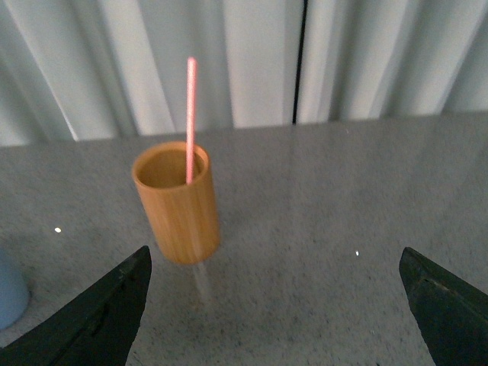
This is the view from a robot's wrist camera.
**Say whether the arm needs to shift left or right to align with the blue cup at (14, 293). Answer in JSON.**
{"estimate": "left"}

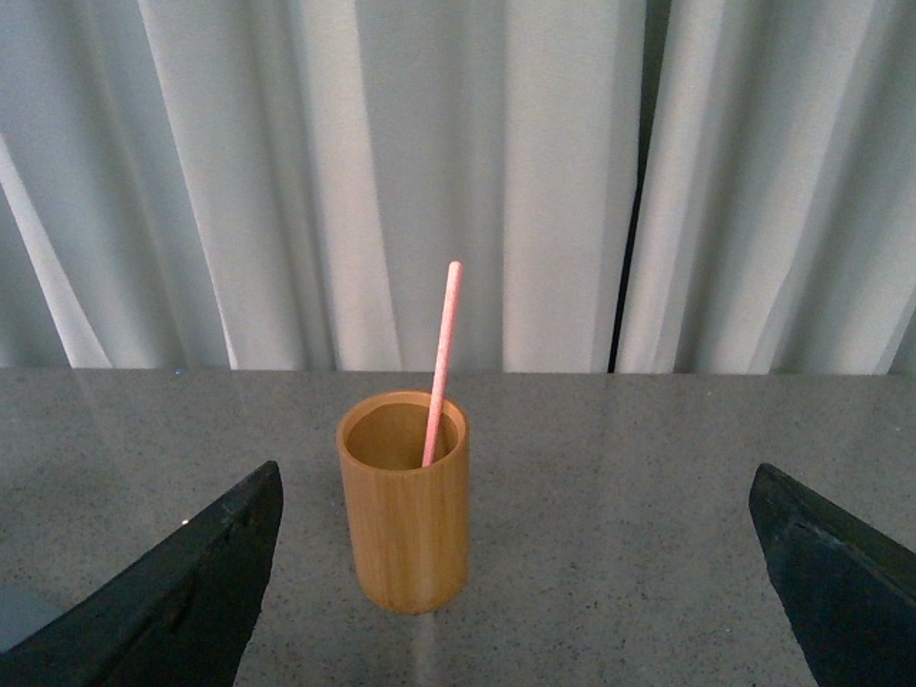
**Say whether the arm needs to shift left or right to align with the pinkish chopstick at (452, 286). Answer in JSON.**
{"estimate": "left"}

